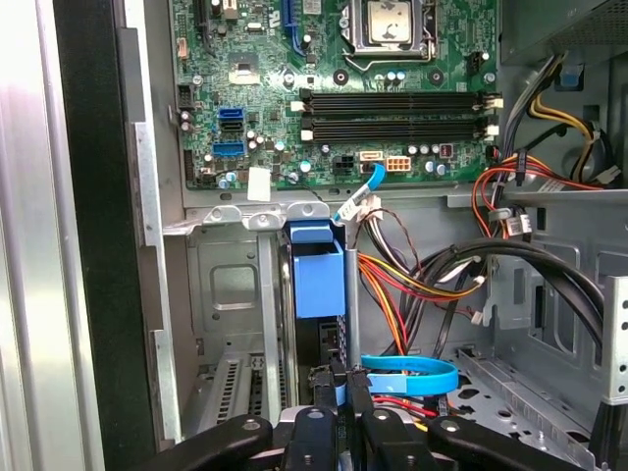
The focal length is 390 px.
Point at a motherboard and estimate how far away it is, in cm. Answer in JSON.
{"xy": [315, 92], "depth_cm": 29.0}
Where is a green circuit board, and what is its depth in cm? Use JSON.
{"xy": [249, 36], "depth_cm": 28.2}
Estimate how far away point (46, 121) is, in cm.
28.5
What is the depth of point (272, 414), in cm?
16.9
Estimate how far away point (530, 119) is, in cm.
32.3
